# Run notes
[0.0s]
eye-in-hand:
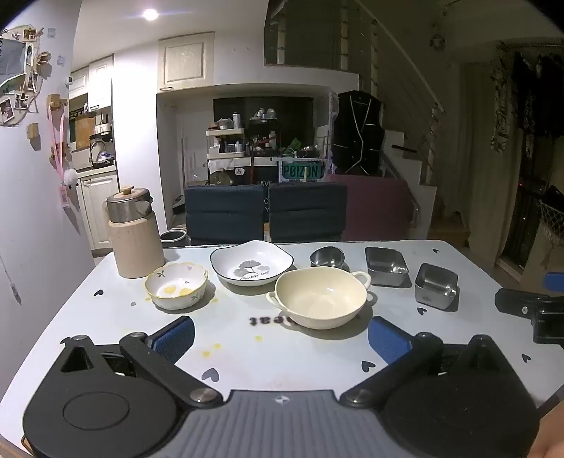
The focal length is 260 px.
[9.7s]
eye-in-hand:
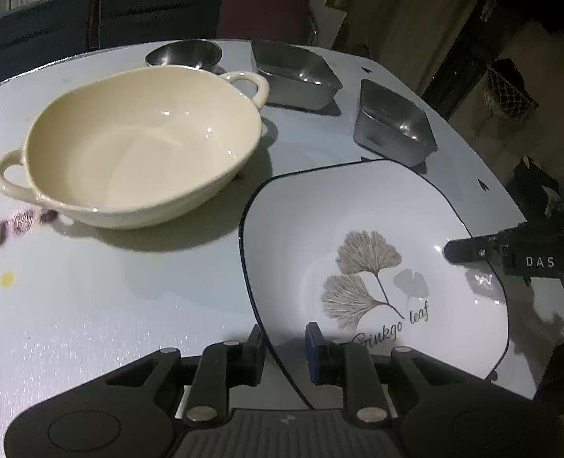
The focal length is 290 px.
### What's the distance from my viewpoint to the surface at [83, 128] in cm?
19.4 centimetres

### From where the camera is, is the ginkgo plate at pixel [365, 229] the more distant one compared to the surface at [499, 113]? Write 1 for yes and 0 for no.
0

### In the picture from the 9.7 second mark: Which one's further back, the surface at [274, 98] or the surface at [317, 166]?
The surface at [274, 98]

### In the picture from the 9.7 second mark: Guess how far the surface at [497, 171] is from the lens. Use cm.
170.9 centimetres

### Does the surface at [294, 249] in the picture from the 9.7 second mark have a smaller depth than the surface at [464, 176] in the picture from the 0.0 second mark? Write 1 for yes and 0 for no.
1

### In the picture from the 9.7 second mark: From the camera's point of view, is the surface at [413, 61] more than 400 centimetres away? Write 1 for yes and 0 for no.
0

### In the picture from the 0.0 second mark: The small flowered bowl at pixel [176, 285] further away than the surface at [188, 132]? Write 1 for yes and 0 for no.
0

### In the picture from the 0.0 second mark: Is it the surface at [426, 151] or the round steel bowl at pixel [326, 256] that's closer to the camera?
The round steel bowl at pixel [326, 256]

